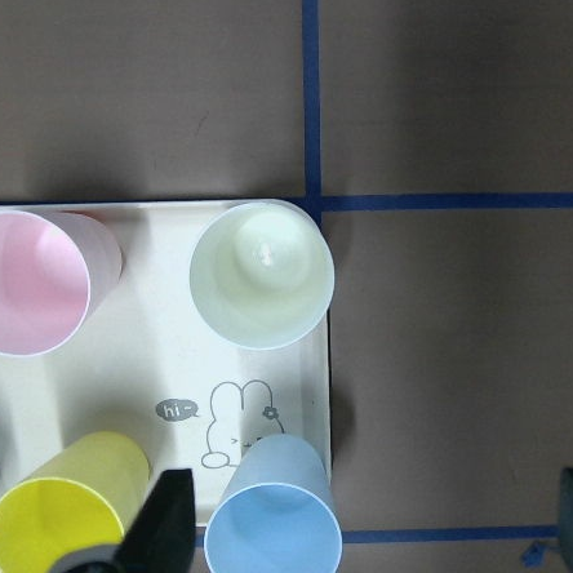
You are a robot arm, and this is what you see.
Suppose the planner flips the frame vertically. Which side, right or left, holds the tray @ [145, 372]? -> Left
Is 'go right' good advice for getting the gripper to the cup, judging by the camera view? -> No
If I nudge the cup horizontally to increase its separation from the gripper, does it move left or right? -> Left
